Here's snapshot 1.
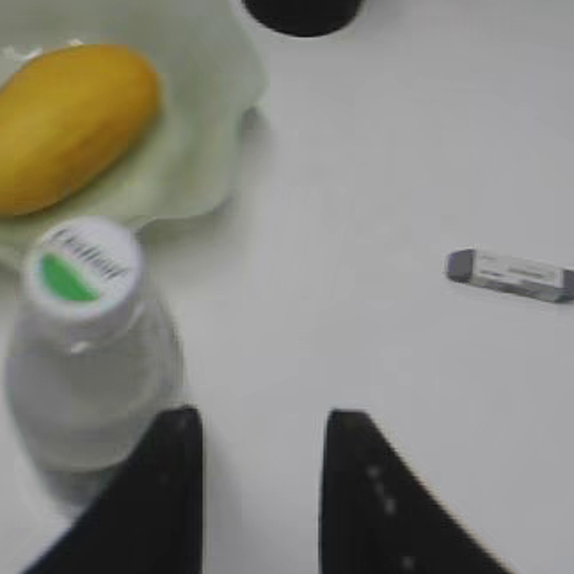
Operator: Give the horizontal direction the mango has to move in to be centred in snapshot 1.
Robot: Right.
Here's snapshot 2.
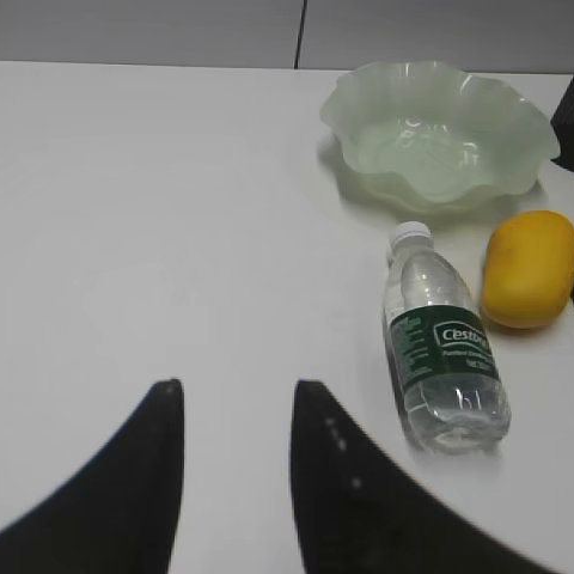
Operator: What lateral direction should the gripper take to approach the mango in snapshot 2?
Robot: Right.
